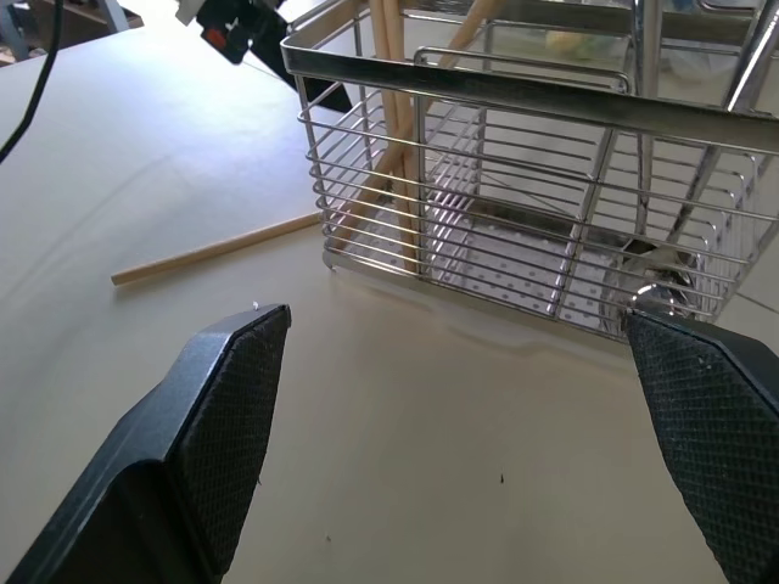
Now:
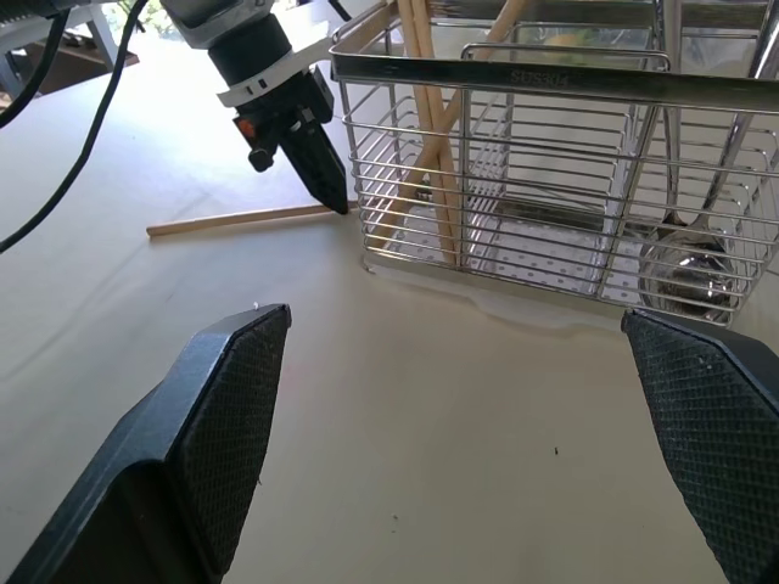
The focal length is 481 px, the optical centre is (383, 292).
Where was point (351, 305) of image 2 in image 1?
[306, 308]
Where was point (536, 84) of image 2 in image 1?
[492, 96]
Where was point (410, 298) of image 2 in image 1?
[368, 304]
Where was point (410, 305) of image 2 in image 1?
[367, 312]
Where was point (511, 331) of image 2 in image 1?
[467, 347]
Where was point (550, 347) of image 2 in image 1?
[505, 367]
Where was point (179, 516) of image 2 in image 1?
on the gripper
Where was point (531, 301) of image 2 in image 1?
[492, 315]
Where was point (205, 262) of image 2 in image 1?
[163, 251]
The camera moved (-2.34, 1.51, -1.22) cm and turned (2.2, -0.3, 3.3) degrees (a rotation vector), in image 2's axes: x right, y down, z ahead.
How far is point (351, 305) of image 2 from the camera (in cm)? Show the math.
In image 1: (306, 308)
Lens distortion: small
Without the rotation = (306, 308) rotated by (-2.2, 0.3, -3.3) degrees = (310, 331)
Shift in x = 310 − 351 = -41 px
Pixels from centre = 310 − 383 = -73 px
Depth = (focal length × move right − pixels from centre × move ahead) ÷ shift = (481 × (-2.34) − (-73) × (-1.22)) ÷ (-41) = (-1125.54 − 89.06) ÷ (-41) = -1214.6 ÷ (-41) = 29.6 cm
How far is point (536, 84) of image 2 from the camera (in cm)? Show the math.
In image 1: (492, 96)
Lens distortion: small
Without the rotation = (492, 96) rotated by (-2.2, 0.3, -3.3) degrees = (482, 111)
Shift in x = 482 − 536 = -54 px
Pixels from centre = 482 − 383 = 99 px
Depth = (focal length × move right − pixels from centre × move ahead) ÷ shift = (481 × (-2.34) − 99 × (-1.22)) ÷ (-54) = (-1125.54 − (-120.78)) ÷ (-54) = -1004.76 ÷ (-54) = 18.6 cm
